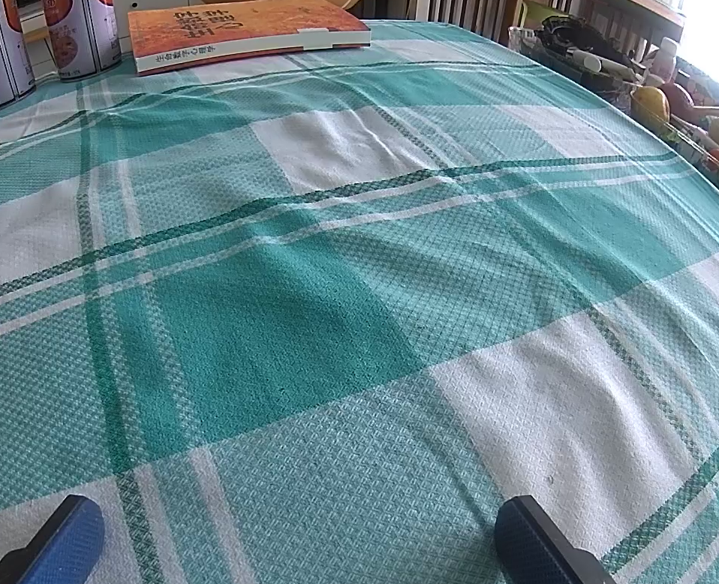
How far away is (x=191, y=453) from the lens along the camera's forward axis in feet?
0.363

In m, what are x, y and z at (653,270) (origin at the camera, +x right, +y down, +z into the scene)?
(0.145, -0.016, 0.196)

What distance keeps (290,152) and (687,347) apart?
8.08 inches

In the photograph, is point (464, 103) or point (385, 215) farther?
point (464, 103)

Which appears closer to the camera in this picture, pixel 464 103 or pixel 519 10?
pixel 464 103

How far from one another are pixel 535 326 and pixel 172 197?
0.159 meters

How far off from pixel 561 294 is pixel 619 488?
79 mm

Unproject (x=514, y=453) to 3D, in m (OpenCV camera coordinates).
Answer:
(0.045, 0.044, 0.121)

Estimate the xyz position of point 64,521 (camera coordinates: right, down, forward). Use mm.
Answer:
(-65, 49, 77)

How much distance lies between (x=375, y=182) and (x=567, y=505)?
0.156 metres

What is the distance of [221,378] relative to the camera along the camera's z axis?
0.424ft

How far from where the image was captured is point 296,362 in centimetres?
13.6

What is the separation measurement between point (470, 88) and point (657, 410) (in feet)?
0.905

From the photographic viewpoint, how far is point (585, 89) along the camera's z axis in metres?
0.397

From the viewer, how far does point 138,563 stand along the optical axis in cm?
8.8

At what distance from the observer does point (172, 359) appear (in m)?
0.132

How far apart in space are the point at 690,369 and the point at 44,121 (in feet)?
1.339

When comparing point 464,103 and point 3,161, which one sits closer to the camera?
point 3,161

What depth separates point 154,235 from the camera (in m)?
0.174

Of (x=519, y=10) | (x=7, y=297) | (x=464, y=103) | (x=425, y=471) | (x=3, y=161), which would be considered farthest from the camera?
(x=519, y=10)

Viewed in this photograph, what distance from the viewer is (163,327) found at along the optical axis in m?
0.140

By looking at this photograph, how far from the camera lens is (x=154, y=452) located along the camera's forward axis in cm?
10.9

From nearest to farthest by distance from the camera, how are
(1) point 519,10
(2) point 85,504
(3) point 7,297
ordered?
(2) point 85,504 < (3) point 7,297 < (1) point 519,10
